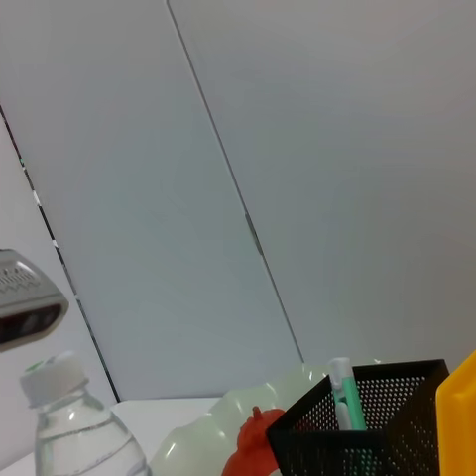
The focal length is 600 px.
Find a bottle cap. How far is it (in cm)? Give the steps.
Location: (49, 381)
Endpoints: (44, 361), (61, 397)
Span in the image = sqrt((61 - 44)^2 + (397 - 361)^2) = 40 px
Actual span: about 2.1 cm
Depth = focal length * actual span / span in the image = 600 * 2.1 / 40 = 31.5 cm
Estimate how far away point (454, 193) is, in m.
0.50
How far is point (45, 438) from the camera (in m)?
0.33
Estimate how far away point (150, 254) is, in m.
0.79
